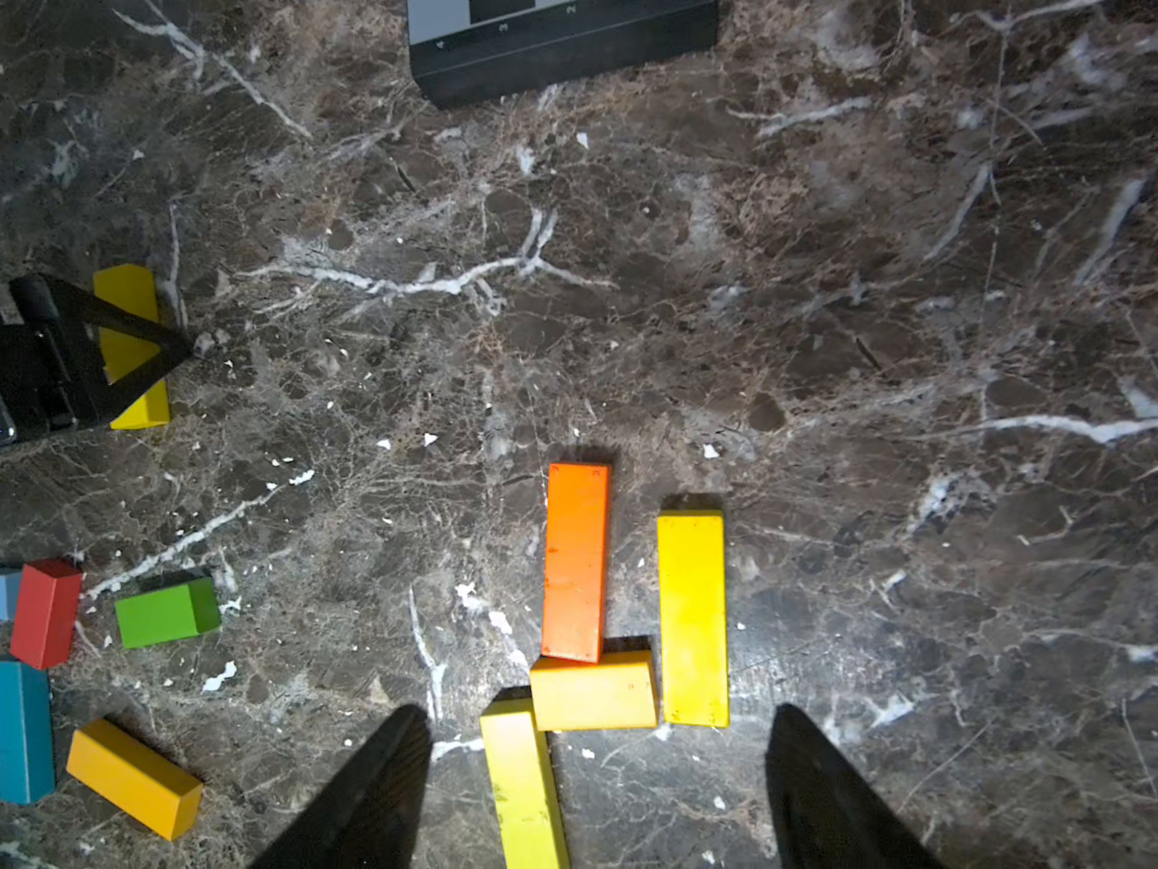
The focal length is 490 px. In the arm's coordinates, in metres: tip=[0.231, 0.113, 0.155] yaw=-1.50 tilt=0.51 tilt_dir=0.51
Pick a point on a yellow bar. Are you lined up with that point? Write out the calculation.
Yellow bar: pixel (689, 529)
Where the gripper would land: (663, 560)
Gap right in the picture ≈ 0.012 m
Gap up in the picture ≈ 0.014 m
Picture right, in the arm's axes = (cos(yaw), sin(yaw)) = (cos(-1.50), sin(-1.50)) = (0.071, -0.997)
Picture up, in the arm's axes = (-sin(yaw), cos(yaw)) = (0.997, 0.071)
Move = gap right × picture right + gap up × picture up = 0.012 × (0.071, -0.997) + 0.014 × (0.997, 0.071) = (0.015, -0.011) m
Goal = tip + move = (0.231, 0.113) + (0.015, -0.011) = (0.246, 0.102) m
Length of the move = √(0.015² + (-0.011)²) = 0.019 m
Lined up (within 0.02 m)? 0.019 < 0.02, so yes
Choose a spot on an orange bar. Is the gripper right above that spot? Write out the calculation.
Orange bar: pixel (578, 484)
Where the gripper would land: (663, 560)
Gap right in the picture ≈ -0.041 m
Gap up in the picture ≈ 0.032 m
Picture right, in the arm's axes = (cos(yaw), sin(yaw)) = (cos(-1.50), sin(-1.50)) = (0.071, -0.997)
Picture up, in the arm's axes = (-sin(yaw), cos(yaw)) = (0.997, 0.071)
Move = gap right × picture right + gap up × picture up = -0.041 × (0.071, -0.997) + 0.032 × (0.997, 0.071) = (0.029, 0.043) m
Goal = tip + move = (0.231, 0.113) + (0.029, 0.043) = (0.260, 0.156) m
Length of the move = √(0.029² + 0.043²) = 0.052 m
Lined up (within 0.02 m)? 0.052 ≥ 0.02, so no
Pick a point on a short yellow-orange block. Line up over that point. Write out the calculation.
Short yellow-orange block: pixel (115, 765)
Where the gripper would land: (663, 560)
Gap right in the picture ≈ -0.343 m
Gap up in the picture ≈ -0.139 m
Picture right, in the arm's axes = (cos(yaw), sin(yaw)) = (cos(-1.50), sin(-1.50)) = (0.071, -0.997)
Picture up, in the arm's axes = (-sin(yaw), cos(yaw)) = (0.997, 0.071)
Move = gap right × picture right + gap up × picture up = -0.343 × (0.071, -0.997) + (-0.139) × (0.997, 0.071) = (-0.163, 0.332) m
Goal = tip + move = (0.231, 0.113) + (-0.163, 0.332) = (0.068, 0.445) m
Length of the move = √((-0.163)² + 0.332²) = 0.370 m
Lined up to begin with (within 0.02 m)? 0.370 ≥ 0.02, so no
